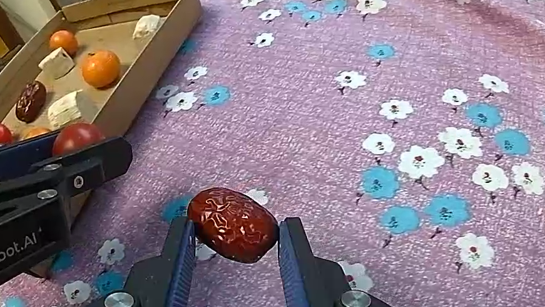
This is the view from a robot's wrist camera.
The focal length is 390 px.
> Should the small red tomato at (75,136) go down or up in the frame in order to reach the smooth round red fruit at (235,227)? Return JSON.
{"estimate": "down"}
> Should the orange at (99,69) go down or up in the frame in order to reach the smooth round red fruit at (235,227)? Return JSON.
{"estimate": "down"}
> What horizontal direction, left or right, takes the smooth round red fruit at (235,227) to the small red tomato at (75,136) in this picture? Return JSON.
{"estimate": "left"}
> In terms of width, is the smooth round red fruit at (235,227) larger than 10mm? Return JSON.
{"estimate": true}
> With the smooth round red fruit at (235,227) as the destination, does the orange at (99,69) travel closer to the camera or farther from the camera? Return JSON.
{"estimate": "closer"}
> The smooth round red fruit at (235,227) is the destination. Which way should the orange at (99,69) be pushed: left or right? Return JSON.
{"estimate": "right"}
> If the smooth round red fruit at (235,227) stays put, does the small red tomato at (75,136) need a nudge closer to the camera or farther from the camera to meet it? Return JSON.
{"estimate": "closer"}
